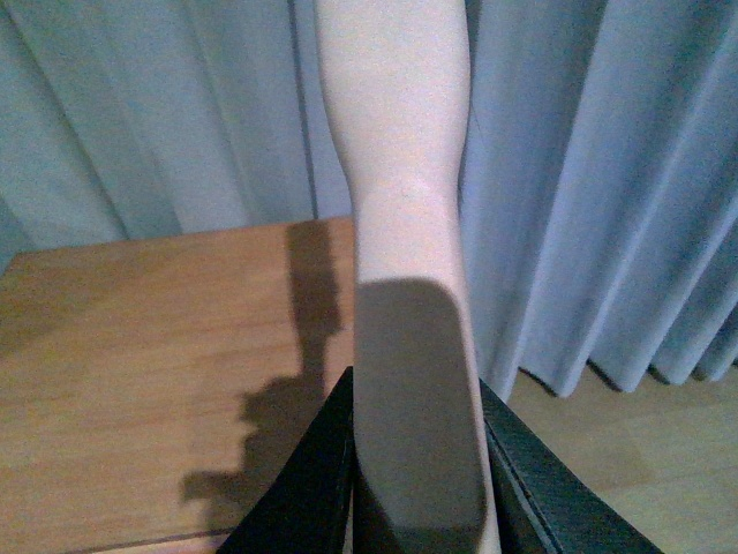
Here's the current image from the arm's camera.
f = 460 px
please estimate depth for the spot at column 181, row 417 439 mm
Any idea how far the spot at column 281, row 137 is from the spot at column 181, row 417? 355 mm
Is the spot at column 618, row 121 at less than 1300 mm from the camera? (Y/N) Y
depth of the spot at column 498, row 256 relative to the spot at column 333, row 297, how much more 178 mm
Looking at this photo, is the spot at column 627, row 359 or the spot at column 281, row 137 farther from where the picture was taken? the spot at column 627, row 359
